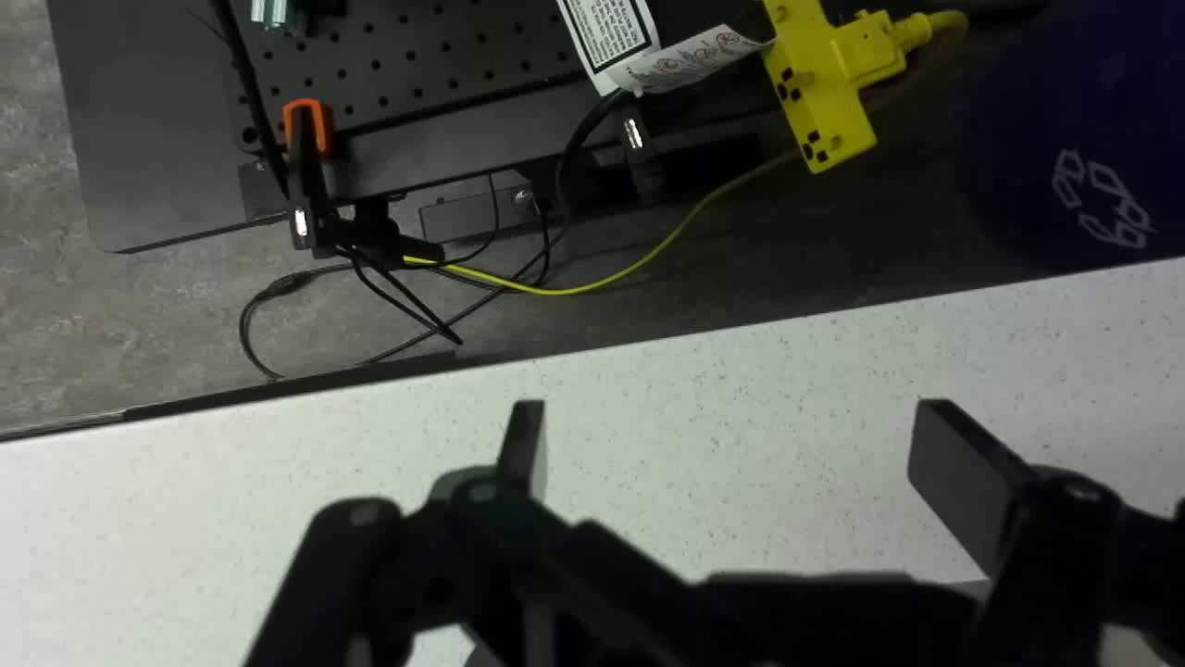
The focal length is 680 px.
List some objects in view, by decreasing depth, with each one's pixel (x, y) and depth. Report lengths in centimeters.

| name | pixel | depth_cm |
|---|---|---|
| black cable | [293, 283] | 147.3 |
| blue recycling bin | [1073, 154] | 87.7 |
| black perforated metal board | [376, 65] | 49.2 |
| orange and black clamp | [306, 122] | 48.7 |
| black cable | [229, 31] | 47.3 |
| black cable | [602, 110] | 43.0 |
| yellow power strip | [817, 69] | 41.3 |
| white paper tag | [689, 61] | 39.8 |

